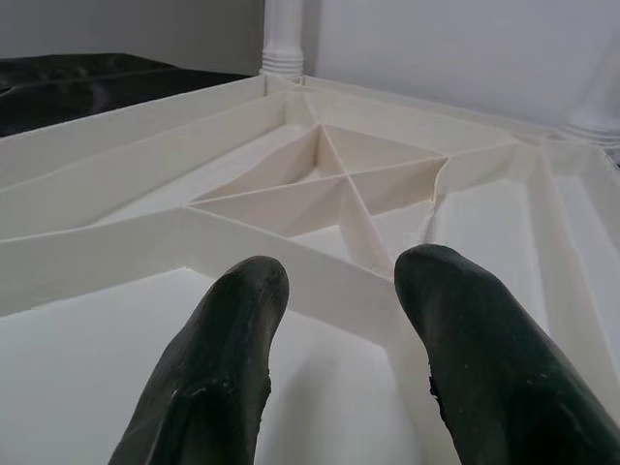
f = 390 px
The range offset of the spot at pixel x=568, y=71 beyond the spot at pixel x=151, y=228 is 17.4 cm.
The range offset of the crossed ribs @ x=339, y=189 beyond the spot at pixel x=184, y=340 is 15.3 cm.
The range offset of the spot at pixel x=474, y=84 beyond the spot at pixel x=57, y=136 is 17.3 cm.
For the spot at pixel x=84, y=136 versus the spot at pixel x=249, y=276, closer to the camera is the spot at pixel x=249, y=276.
